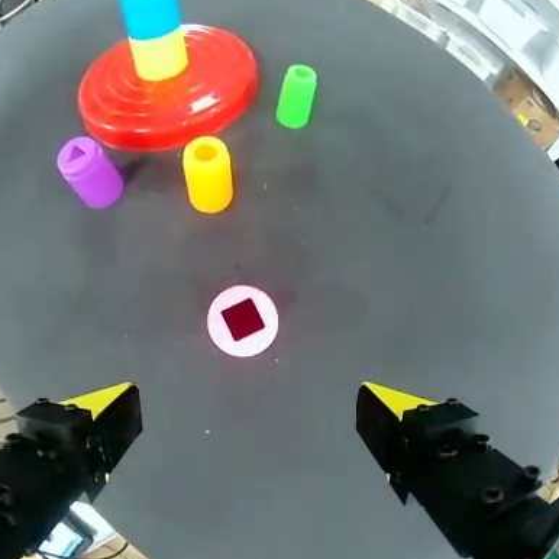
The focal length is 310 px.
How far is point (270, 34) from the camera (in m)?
0.265
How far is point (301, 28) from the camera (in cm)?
27.1
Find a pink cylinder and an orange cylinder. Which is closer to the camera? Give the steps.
Pink cylinder: at (245, 320), depth ≈ 14.6 cm
Orange cylinder: at (207, 174), depth ≈ 16.9 cm
Compare the depths: 14.6 < 16.9
Answer: pink cylinder
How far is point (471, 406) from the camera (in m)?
0.197
